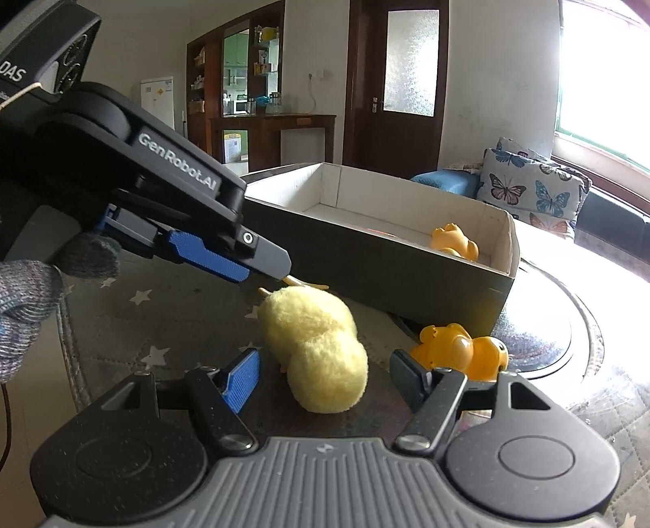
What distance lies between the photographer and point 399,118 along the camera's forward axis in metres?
2.12

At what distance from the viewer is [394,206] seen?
39.7cm

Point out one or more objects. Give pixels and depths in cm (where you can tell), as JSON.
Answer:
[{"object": "grey knitted glove", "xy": [29, 284]}, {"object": "yellow plush chick", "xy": [315, 349], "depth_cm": 15.4}]

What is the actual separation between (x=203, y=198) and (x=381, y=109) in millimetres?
2632

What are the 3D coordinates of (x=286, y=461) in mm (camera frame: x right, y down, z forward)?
(-7, 35, 51)

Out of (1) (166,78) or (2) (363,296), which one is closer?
(2) (363,296)

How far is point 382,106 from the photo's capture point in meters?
2.23

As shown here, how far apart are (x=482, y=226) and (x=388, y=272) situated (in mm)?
194

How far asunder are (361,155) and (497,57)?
1.45m

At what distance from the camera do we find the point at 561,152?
1615 millimetres

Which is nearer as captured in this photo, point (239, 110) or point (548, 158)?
point (548, 158)

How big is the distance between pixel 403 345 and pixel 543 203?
59.04 inches

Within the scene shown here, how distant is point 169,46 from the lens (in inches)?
117.08

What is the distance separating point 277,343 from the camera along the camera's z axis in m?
0.16

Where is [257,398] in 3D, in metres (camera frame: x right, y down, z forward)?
(-0.041, 0.074, 0.177)

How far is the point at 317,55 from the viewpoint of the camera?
6.987 ft

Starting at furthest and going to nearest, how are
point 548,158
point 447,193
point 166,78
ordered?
point 166,78 → point 548,158 → point 447,193

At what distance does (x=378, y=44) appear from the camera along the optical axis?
195.6 centimetres
